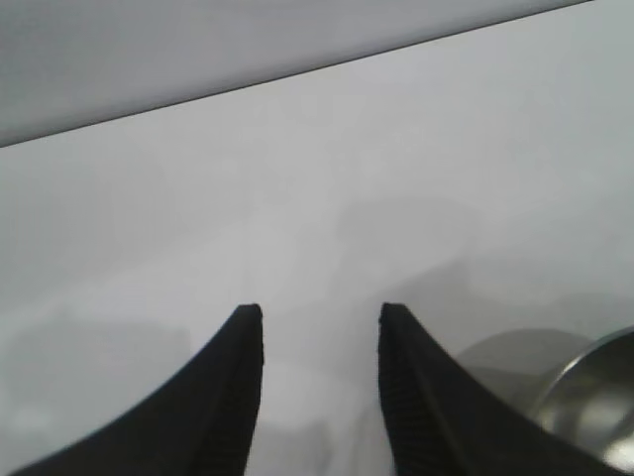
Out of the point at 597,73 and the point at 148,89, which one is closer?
the point at 148,89

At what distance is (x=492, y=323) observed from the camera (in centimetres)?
32.4

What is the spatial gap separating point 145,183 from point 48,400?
12.1 centimetres

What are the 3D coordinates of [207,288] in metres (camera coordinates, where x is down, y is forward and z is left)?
(0.035, 0.285, 0.064)

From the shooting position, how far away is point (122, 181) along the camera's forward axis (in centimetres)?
29.1

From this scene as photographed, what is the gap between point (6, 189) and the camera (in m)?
0.274

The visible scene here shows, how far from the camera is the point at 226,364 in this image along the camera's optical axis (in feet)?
0.298

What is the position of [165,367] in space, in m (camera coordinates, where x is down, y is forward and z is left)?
(0.074, 0.266, 0.081)

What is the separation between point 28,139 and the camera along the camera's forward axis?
29.2cm

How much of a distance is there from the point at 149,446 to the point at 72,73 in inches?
10.06

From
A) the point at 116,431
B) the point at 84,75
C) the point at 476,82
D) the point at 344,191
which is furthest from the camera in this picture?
the point at 476,82

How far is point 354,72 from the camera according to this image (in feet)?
1.184

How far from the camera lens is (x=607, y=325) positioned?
1.126 ft

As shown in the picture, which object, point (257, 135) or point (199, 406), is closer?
point (199, 406)

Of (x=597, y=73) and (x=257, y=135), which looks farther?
(x=597, y=73)

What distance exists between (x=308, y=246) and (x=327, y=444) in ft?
0.362

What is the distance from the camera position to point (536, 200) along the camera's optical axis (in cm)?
36.6

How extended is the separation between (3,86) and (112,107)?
5.9 cm

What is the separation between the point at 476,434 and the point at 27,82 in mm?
276

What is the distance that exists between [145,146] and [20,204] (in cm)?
7.2

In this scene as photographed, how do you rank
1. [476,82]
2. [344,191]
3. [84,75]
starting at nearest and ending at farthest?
1. [84,75]
2. [344,191]
3. [476,82]

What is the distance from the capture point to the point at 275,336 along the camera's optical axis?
286 mm

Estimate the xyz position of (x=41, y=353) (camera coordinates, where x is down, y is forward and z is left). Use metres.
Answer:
(0.063, 0.253, 0.138)
